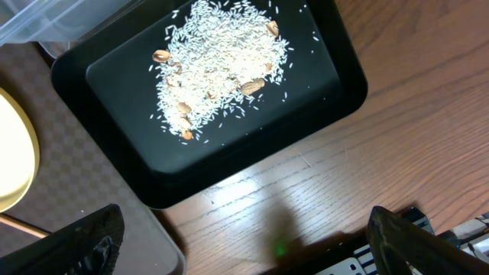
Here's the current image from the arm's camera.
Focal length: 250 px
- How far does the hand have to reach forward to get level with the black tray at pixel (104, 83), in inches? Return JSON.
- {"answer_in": 8.0}
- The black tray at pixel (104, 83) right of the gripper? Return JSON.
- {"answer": false}
